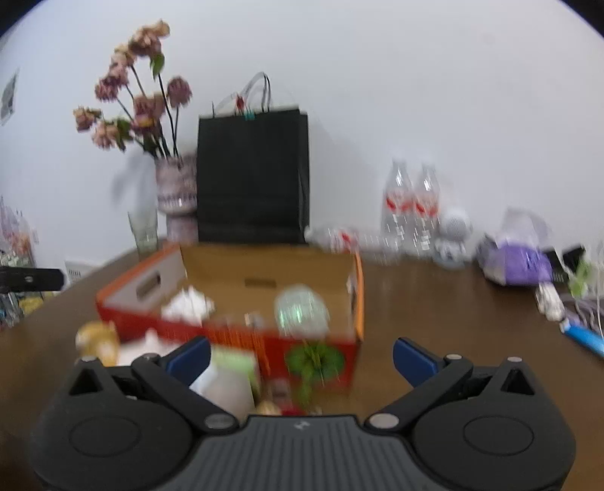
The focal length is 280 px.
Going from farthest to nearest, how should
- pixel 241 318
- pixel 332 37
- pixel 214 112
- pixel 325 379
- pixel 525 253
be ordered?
pixel 214 112
pixel 332 37
pixel 525 253
pixel 241 318
pixel 325 379

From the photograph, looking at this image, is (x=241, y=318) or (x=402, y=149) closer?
(x=241, y=318)

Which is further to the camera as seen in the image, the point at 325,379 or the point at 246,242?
the point at 246,242

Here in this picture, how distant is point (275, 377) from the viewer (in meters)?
0.287

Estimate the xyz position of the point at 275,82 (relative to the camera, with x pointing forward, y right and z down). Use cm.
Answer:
(58.8, -7.1, -48.0)

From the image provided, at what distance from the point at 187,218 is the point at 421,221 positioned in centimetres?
58.4

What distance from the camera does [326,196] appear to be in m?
0.683

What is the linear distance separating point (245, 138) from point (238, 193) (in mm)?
127

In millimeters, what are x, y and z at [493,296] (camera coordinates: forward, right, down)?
(464, 377, 47)

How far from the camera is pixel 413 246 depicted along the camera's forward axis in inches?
25.28

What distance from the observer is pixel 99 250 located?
0.958 metres

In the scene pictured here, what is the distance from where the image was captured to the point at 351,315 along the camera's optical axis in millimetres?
411

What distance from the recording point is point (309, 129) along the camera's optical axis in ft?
2.047

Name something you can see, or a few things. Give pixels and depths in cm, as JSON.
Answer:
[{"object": "purple pack", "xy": [517, 264], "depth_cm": 44.4}]

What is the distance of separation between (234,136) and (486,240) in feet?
2.089

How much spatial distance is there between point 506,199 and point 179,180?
2.730ft

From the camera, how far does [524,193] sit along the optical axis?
21.29 inches

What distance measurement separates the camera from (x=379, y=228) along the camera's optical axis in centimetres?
68.3
